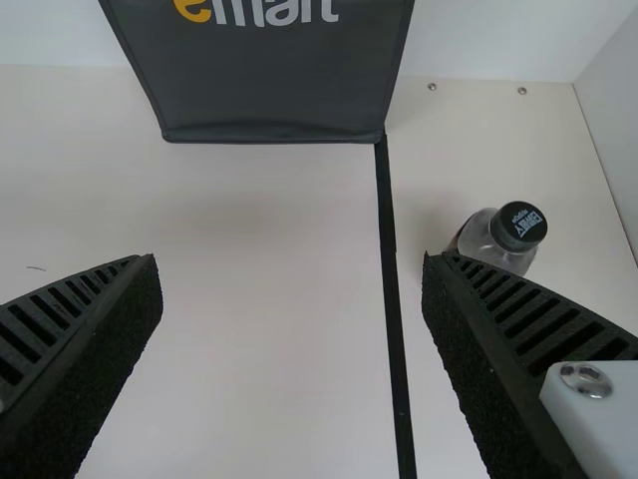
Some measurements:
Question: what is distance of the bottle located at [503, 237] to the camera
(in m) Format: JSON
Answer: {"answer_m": 0.307}

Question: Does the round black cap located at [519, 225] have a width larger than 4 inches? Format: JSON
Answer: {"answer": false}

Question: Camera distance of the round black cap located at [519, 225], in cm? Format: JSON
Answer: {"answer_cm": 30.7}

